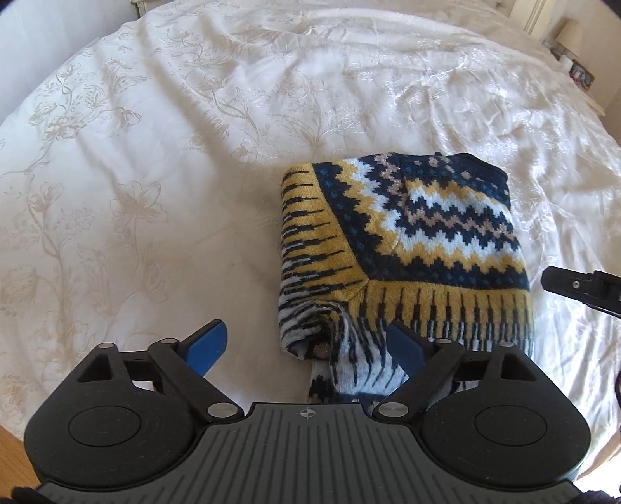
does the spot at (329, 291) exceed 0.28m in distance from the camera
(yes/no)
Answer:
no
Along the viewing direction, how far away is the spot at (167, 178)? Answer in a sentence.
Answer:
The camera is 0.258m from the spot at (167, 178).
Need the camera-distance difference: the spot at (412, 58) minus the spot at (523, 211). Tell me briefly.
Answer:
Looks like 0.125m.
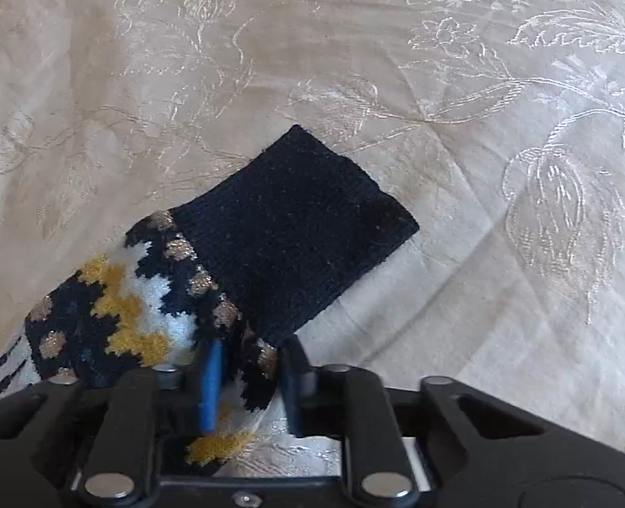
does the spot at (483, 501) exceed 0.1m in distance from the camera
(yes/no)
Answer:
no
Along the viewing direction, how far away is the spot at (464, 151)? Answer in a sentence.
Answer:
The camera is 0.161m from the spot at (464, 151).
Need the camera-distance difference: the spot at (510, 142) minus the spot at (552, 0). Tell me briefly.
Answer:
Looks like -0.033m.
